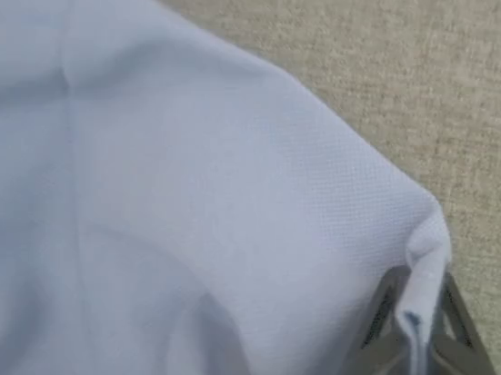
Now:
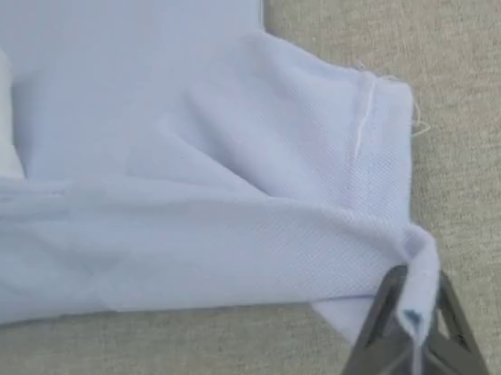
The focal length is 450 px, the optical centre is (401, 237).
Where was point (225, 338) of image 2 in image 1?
out of view
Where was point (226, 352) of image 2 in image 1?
out of view
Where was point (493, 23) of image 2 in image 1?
out of view
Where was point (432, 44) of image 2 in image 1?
out of view
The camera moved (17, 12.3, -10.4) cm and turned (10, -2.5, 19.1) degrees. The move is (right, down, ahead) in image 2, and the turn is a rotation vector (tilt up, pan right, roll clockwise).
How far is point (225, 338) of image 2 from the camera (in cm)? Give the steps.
Same point in image 1: out of view, so can't triangulate
Estimated depth ≈ 16.6 cm
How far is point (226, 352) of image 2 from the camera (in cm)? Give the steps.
Same point in image 1: out of view, so can't triangulate
Estimated depth ≈ 16.5 cm
